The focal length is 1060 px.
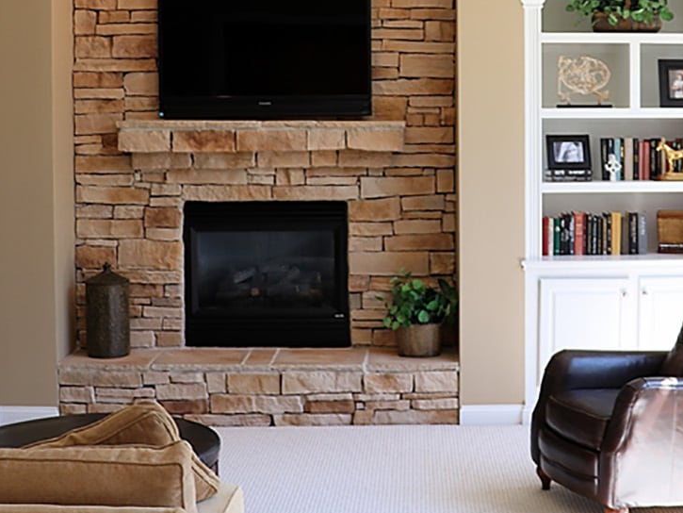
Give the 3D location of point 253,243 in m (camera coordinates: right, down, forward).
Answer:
(-0.47, -0.07, 5.89)

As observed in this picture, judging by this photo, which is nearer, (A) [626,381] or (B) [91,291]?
(A) [626,381]

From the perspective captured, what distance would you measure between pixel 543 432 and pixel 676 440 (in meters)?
0.56

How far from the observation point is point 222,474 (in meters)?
4.69

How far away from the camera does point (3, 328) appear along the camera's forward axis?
5.62 metres

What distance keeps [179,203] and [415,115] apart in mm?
1363

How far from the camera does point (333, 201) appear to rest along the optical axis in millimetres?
5793

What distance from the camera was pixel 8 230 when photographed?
557cm

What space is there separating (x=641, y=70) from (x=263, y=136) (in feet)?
6.66

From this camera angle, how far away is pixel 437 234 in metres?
5.72

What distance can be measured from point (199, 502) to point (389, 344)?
330cm

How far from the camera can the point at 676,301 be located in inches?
202

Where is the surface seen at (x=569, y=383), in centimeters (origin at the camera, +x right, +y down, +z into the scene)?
(92, 51, 424)

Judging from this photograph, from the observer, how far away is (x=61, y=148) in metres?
5.64

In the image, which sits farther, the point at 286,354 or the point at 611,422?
the point at 286,354

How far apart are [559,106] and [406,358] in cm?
153

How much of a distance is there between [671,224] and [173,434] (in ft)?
12.0

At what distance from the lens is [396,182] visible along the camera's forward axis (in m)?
5.72

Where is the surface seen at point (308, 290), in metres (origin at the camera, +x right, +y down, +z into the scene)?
(-0.17, 0.18, 5.88)

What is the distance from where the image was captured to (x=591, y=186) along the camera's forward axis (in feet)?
17.0

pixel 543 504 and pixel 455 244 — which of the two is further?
pixel 455 244
